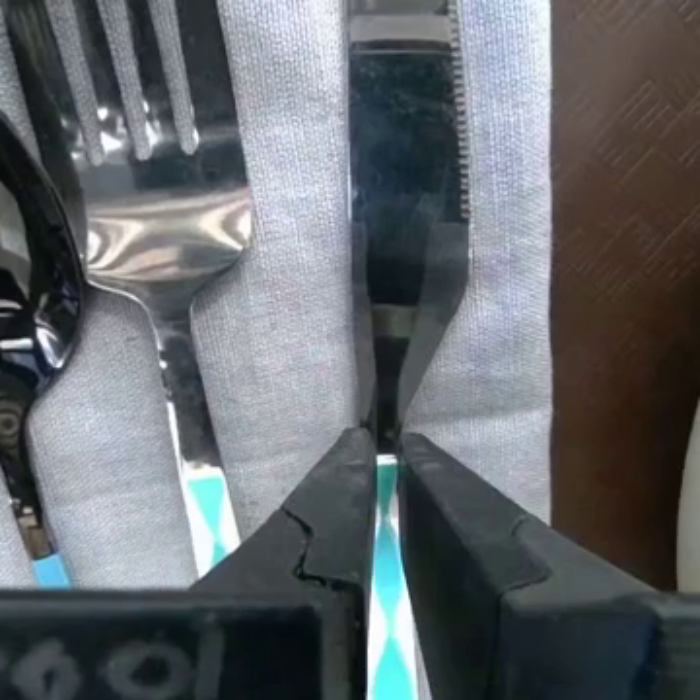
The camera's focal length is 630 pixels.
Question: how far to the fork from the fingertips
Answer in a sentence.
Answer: From the fingertips, the distance to the fork comes to 6.6 centimetres.

